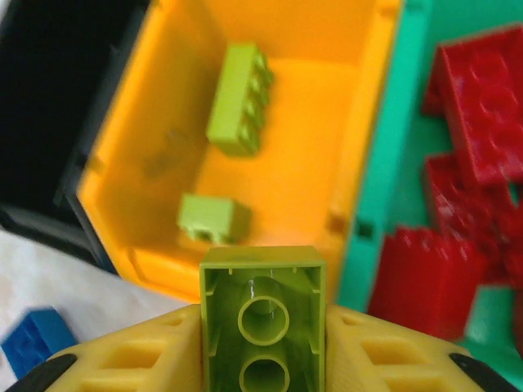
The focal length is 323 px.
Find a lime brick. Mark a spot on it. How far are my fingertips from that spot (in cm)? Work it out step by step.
Where the fingertips would meet: at (263, 320), depth ≈ 9.3 cm
Lime brick: at (263, 295), depth ≈ 8.2 cm
Ahead = object depth − fingertip depth = 8.2 − 9.3 = -1.1 cm
Right of the fingertips ≈ 0.0 cm
Down from the fingertips ≈ -1.1 cm
Straight-line distance = √(ahead² + right² + down²) = √((-1.1)² + 0.0² + (-1.1)²) = 1.6 cm
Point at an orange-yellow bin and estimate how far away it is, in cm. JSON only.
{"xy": [368, 122], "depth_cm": 11.9}
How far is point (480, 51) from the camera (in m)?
0.14
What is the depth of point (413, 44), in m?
0.12
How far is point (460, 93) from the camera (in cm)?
14.1
